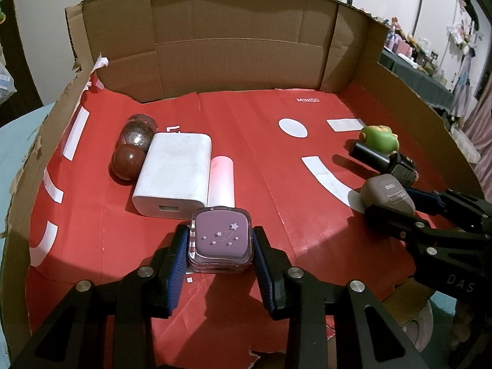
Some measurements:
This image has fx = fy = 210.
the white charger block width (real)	4.4 centimeters
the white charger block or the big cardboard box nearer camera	The white charger block
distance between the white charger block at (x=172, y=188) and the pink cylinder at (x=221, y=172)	3.5 centimeters
